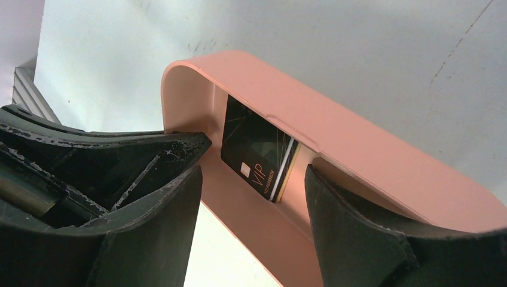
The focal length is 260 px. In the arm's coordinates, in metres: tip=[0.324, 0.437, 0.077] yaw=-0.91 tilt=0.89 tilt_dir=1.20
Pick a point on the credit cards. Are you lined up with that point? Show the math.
Credit cards: pixel (256, 149)
Going straight down, the gripper lands at: (268, 166)
Gap right in the image ≈ -0.008 m
Gap up in the image ≈ 0.010 m
Image right, in the arm's axes = (cos(yaw), sin(yaw)) = (cos(-0.91), sin(-0.91)) = (0.614, -0.790)
Image up, in the arm's axes = (-sin(yaw), cos(yaw)) = (0.790, 0.614)
Move = gap right · image right + gap up · image up = -0.008 · (0.614, -0.790) + 0.010 · (0.790, 0.614) = (0.003, 0.012) m
Goal = tip + move = (0.324, 0.437) + (0.003, 0.012) = (0.327, 0.449) m
Distance to move = √(0.003² + 0.012²) = 0.012 m
Lined up (within 0.02 m)? 0.012 < 0.02, so yes
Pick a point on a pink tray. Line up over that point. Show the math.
Pink tray: pixel (359, 149)
Going straight down, the gripper lands at: (268, 166)
Gap right in the image ≈ 0.060 m
Gap up in the image ≈ 0.022 m
Image right, in the arm's axes = (cos(yaw), sin(yaw)) = (cos(-0.91), sin(-0.91)) = (0.614, -0.790)
Image up, in the arm's axes = (-sin(yaw), cos(yaw)) = (0.790, 0.614)
Move = gap right · image right + gap up · image up = 0.060 · (0.614, -0.790) + 0.022 · (0.790, 0.614) = (0.054, -0.034) m
Goal = tip + move = (0.324, 0.437) + (0.054, -0.034) = (0.378, 0.403) m
Distance to move = √(0.054² + (-0.034)²) = 0.064 m
Already lined up (within 0.02 m)? 0.064 ≥ 0.02, so no
